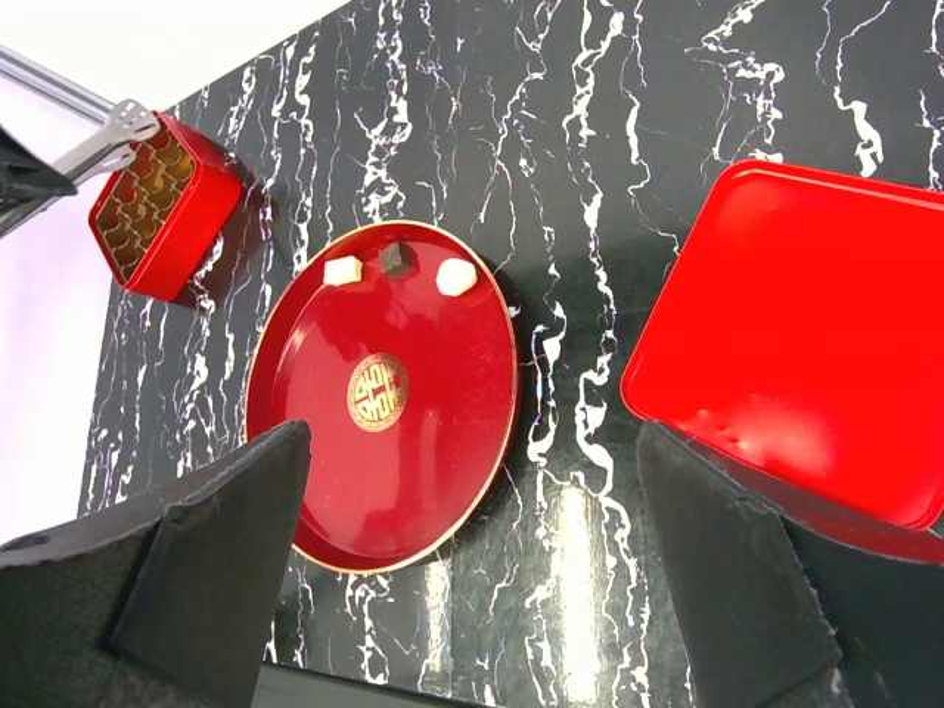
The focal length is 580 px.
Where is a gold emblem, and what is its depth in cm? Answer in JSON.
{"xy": [378, 387], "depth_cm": 51.3}
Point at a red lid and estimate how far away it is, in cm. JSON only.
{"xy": [791, 345], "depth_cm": 35.1}
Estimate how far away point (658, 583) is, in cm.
36.6
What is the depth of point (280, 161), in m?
0.664
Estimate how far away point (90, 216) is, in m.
0.760
